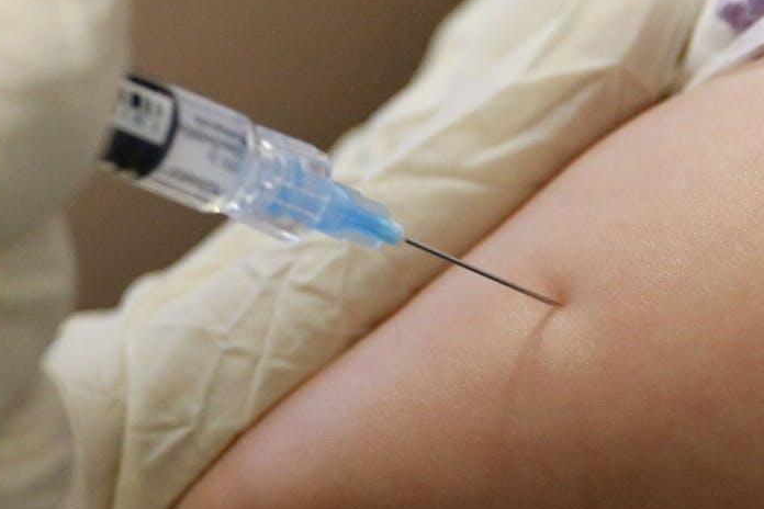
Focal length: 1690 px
[request] what depth is the syringe near (179, 134) at
[reply] approximately 0.172 meters
[request] From the camera's point of view, is the needle more than 0.09 meters away?
[reply] yes
[request] How far is the surface at (629, 217) from me, looking through this camera?
[reply] approximately 0.178 meters
